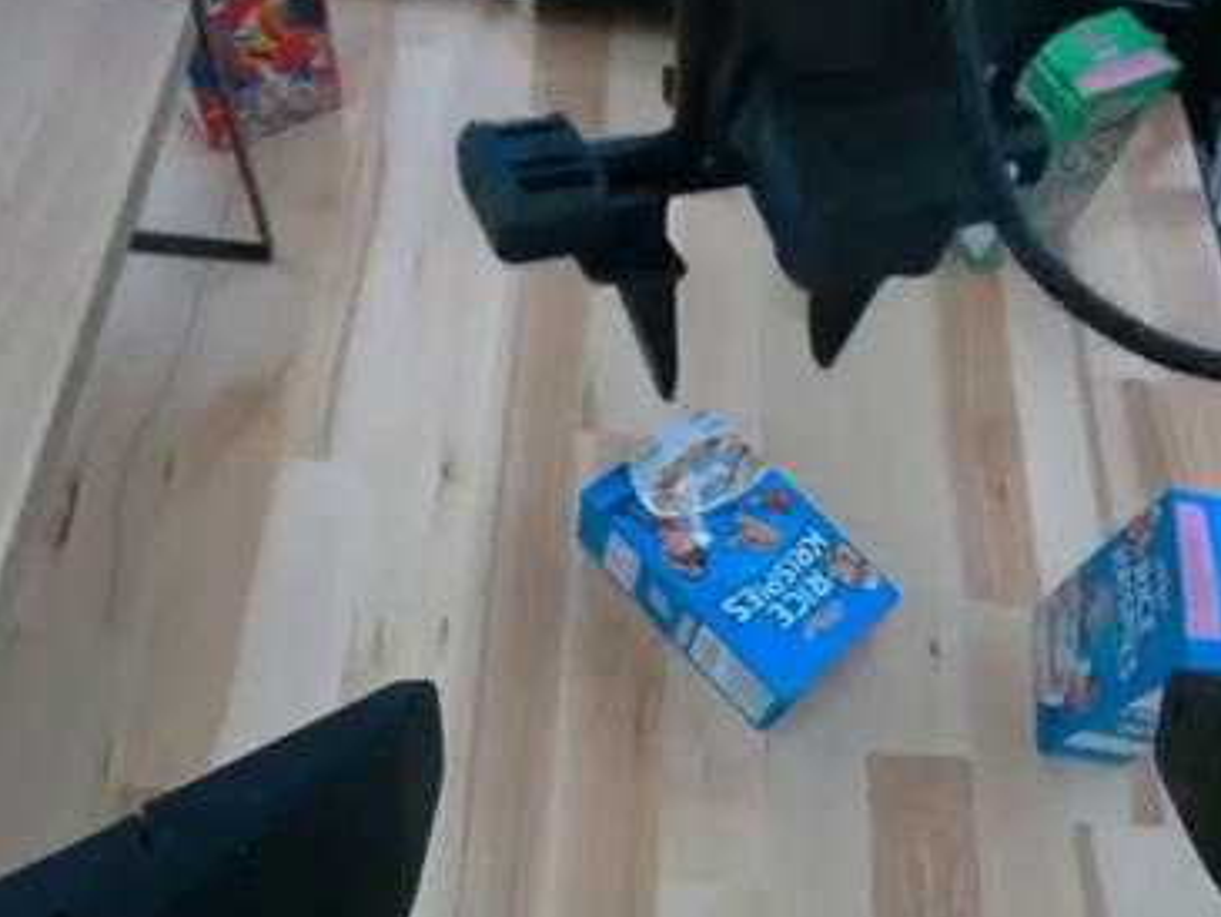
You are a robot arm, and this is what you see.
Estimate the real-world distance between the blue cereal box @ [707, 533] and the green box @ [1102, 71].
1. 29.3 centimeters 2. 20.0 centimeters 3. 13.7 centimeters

1. 29.3 centimeters

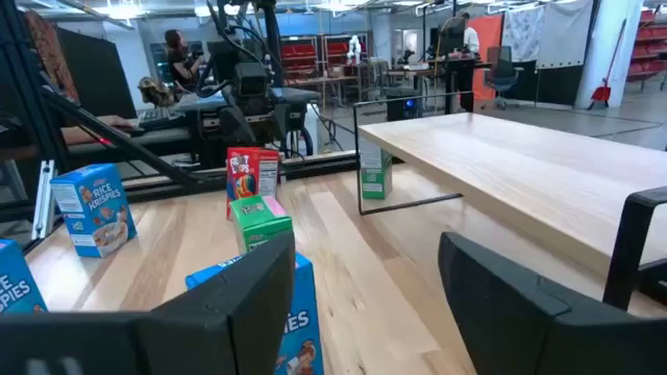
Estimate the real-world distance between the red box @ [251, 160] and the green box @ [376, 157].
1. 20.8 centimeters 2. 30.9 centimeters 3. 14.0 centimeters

1. 20.8 centimeters

